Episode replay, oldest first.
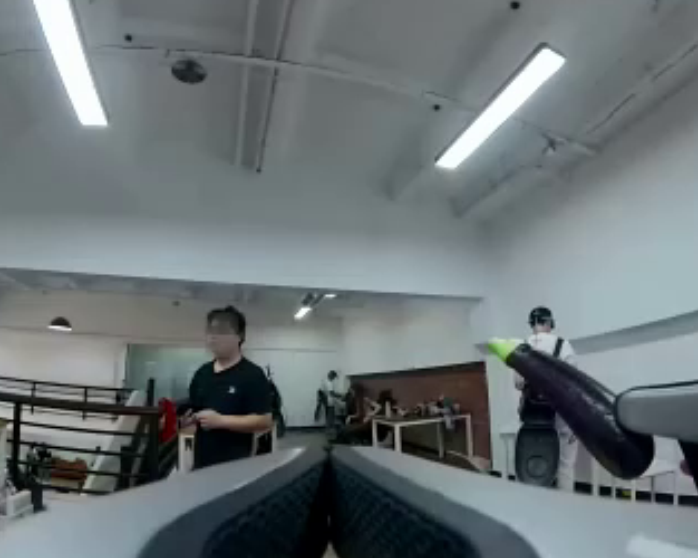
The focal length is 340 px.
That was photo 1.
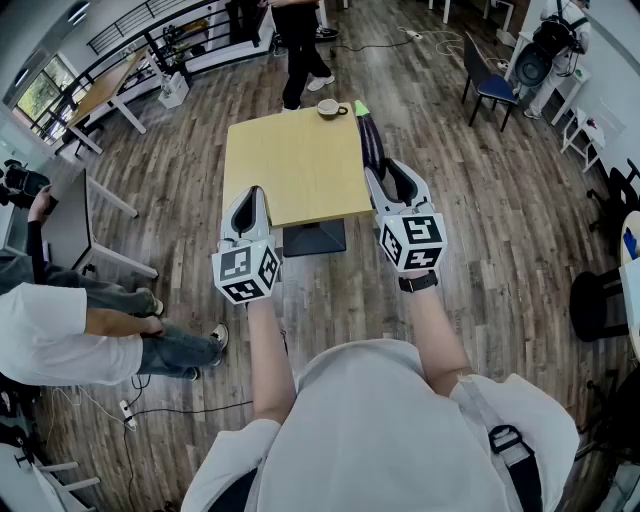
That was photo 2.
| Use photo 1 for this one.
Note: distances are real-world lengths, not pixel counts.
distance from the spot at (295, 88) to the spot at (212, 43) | 0.8 m |
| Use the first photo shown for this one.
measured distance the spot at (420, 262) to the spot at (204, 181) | 2.6 m |
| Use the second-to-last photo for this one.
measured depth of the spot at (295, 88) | 2.6 m |
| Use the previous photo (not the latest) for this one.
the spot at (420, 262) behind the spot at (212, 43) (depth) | 1.7 m |
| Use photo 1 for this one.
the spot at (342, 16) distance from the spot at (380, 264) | 2.5 m |
